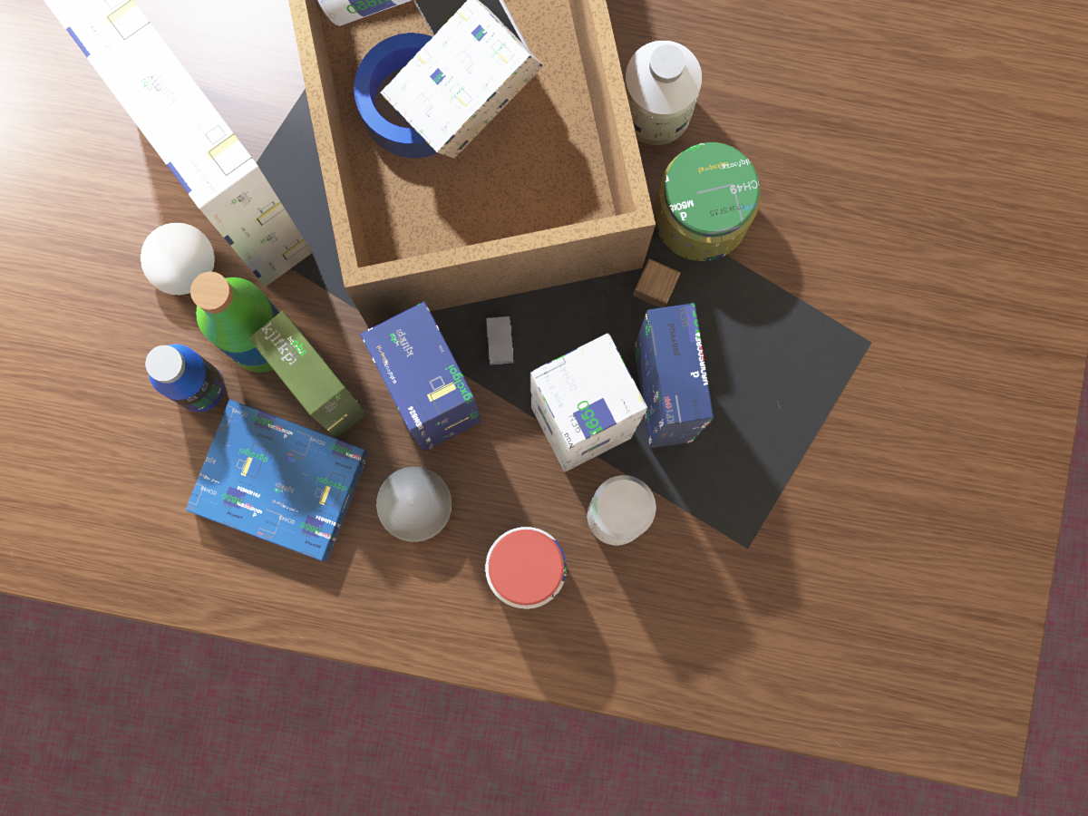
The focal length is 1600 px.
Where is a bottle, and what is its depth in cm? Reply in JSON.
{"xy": [185, 377], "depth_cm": 134.9}
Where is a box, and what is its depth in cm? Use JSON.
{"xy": [673, 375], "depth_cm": 128.2}
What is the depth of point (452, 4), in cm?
141.3
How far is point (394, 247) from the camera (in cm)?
148.1
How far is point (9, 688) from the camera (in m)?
2.284
